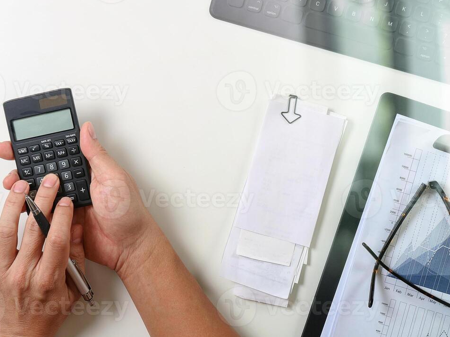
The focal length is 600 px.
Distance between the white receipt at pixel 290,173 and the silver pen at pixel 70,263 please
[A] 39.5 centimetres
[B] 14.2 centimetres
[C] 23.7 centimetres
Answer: C
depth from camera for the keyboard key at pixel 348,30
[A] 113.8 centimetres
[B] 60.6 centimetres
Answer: B
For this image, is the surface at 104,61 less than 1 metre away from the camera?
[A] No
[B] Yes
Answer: B
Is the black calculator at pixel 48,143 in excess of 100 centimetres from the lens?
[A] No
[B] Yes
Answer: A
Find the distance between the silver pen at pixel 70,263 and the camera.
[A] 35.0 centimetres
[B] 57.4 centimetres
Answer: B
